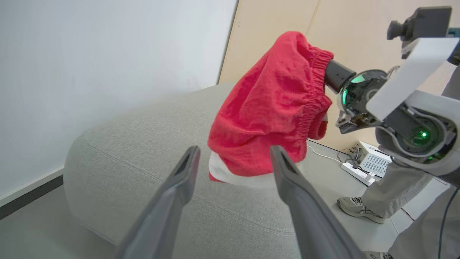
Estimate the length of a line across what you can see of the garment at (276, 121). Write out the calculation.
True size ≈ 9.5 cm
Endpoints: (235, 85), (306, 148)
Size in the image = sqrt((306 - 235)^2 + (148 - 85)^2) = 95 px
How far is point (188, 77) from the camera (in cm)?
106.4
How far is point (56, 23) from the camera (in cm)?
41.0
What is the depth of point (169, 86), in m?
0.94
